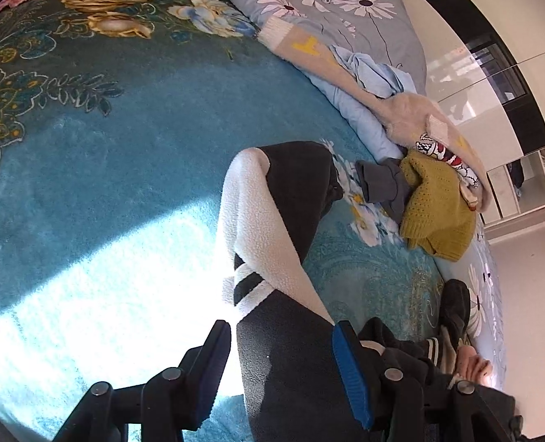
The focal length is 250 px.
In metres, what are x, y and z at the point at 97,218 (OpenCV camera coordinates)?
(-0.136, -0.007, 0.164)

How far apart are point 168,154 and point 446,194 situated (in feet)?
1.620

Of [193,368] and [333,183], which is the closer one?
[193,368]

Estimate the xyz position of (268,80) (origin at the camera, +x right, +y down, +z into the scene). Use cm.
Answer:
(-0.8, -23.9, 38.2)

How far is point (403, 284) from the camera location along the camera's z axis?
0.391 metres

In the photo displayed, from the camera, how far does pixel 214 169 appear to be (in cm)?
25.0

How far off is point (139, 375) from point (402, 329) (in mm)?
375

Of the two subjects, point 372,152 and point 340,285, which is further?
point 372,152

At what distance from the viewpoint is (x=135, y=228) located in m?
0.181

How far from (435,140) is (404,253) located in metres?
0.256

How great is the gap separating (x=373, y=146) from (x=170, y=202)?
41.8 centimetres

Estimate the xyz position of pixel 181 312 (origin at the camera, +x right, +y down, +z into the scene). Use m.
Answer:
(-0.072, 0.069, 0.179)

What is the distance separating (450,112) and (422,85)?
0.602m

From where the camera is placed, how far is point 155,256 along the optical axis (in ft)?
0.602

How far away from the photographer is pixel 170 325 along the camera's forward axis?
169 millimetres

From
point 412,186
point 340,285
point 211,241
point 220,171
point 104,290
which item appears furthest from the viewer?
point 412,186

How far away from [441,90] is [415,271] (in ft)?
5.018

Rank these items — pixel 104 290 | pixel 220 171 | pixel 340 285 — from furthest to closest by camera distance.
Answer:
pixel 340 285, pixel 220 171, pixel 104 290

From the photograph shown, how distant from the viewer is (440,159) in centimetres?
44.0

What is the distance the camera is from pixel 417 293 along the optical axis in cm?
41.3

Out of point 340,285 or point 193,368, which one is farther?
point 340,285

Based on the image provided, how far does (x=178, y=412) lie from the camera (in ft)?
0.177

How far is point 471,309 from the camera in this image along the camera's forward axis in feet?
1.701
